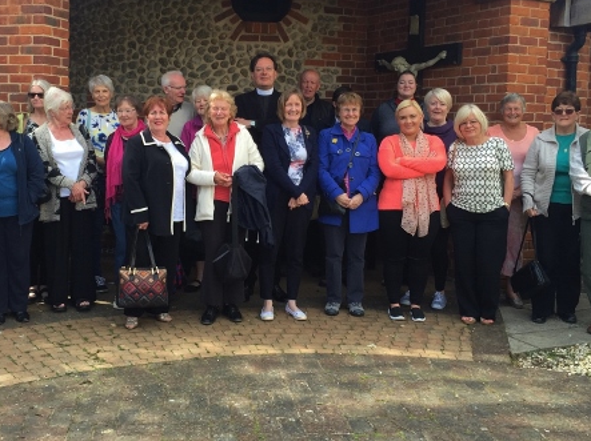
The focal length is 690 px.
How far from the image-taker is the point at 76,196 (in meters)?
5.05

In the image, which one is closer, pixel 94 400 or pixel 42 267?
pixel 94 400

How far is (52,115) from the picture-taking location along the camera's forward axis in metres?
5.05

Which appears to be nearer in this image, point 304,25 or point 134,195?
point 134,195

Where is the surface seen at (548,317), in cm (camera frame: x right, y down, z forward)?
(201, 77, 571)

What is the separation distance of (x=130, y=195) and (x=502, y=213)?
2.79 meters

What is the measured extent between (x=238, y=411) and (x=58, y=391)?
105 cm

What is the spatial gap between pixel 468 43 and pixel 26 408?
17.6 ft

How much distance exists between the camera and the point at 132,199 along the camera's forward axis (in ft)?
15.9

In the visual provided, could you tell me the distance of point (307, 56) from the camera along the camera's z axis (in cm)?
800

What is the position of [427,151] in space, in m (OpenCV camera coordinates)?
(1.01, -0.53, 5.37)

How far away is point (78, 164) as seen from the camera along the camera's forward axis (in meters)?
5.14

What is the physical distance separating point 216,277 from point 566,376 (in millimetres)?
2438

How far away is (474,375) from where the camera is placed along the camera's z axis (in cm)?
440

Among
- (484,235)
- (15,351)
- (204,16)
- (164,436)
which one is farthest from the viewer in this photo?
(204,16)

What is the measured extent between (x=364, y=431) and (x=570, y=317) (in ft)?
9.14

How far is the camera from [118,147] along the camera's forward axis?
5185mm

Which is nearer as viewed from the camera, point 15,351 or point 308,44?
point 15,351

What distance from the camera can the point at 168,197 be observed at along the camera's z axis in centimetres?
494

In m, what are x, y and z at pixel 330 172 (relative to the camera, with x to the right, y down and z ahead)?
(0.27, -0.37, 5.40)

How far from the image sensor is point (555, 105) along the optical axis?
18.2 ft

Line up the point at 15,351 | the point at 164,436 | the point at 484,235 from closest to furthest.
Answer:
the point at 164,436, the point at 15,351, the point at 484,235

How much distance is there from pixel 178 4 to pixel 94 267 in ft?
11.7
